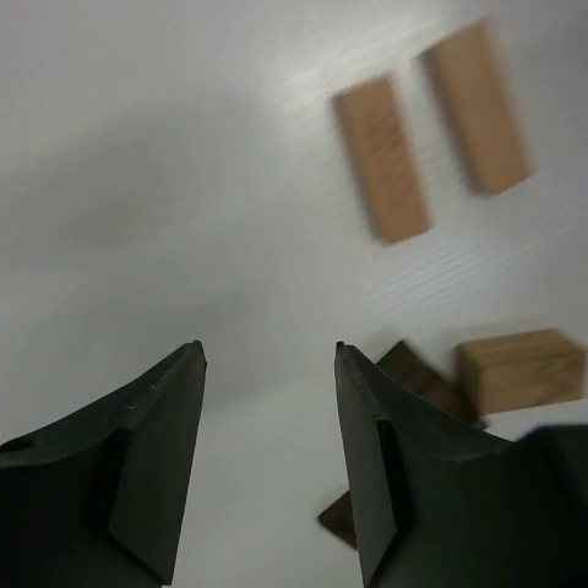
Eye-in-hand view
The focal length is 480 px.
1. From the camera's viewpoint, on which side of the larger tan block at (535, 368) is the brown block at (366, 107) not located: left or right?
Right.
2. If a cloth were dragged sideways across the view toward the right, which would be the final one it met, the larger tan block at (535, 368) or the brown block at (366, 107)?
The larger tan block.
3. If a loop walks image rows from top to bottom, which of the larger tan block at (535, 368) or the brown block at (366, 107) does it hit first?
The brown block.
